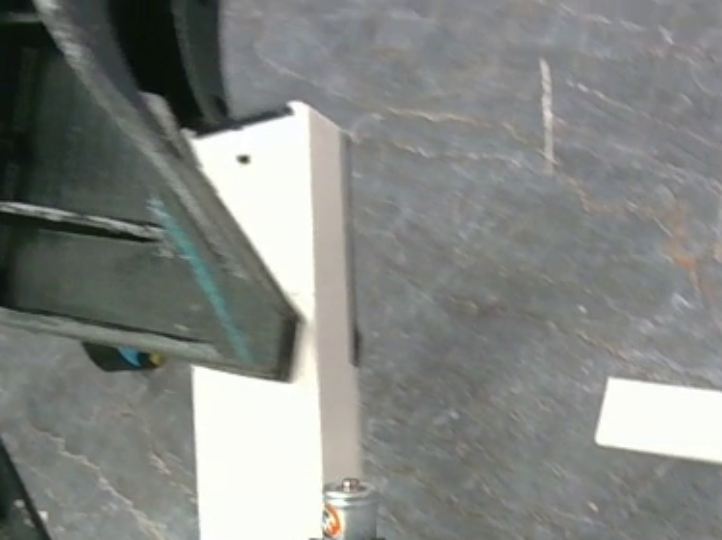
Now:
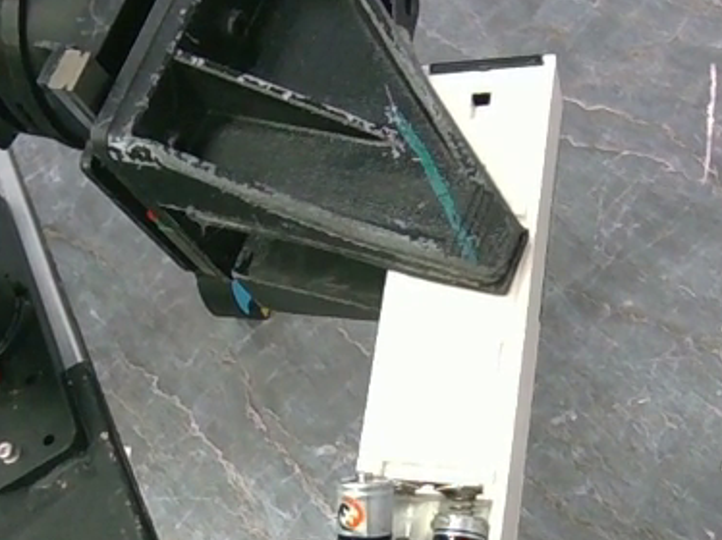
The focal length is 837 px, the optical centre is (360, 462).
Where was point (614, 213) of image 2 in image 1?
[470, 214]
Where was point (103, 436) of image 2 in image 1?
[18, 504]
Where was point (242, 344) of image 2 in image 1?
[139, 394]
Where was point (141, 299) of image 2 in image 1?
[40, 366]
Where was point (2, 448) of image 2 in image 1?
out of view
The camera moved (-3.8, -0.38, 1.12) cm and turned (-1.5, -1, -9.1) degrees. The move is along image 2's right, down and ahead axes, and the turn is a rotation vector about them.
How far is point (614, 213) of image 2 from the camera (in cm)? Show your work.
Same point in image 1: (470, 214)
Lens distortion: small
With the camera's turn undone = (470, 214) rotated by (1.5, 1, 9.1) degrees = (526, 211)
Disparity in x = 526 − 614 = -88 px
Pixels from centre = 526 − 360 = 166 px
Depth = (focal length × move right − pixels from centre × move ahead) ÷ disparity = (837 × (-3.8) − 166 × 1.12) ÷ (-88) = (-3180.6 − 185.92) ÷ (-88) = -3366.52 ÷ (-88) = 38.3 cm
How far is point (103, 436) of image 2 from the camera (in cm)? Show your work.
Same point in image 1: (18, 504)
Lens distortion: small
With the camera's turn undone = (18, 504) rotated by (1.5, 1, 9.1) degrees = (34, 429)
Disparity in x = 34 − 103 = -69 px
Pixels from centre = 34 − 360 = -326 px
Depth = (focal length × move right − pixels from centre × move ahead) ÷ disparity = (837 × (-3.8) − (-326) × 1.12) ÷ (-69) = (-3180.6 − (-365.12)) ÷ (-69) = -2815.48 ÷ (-69) = 40.8 cm
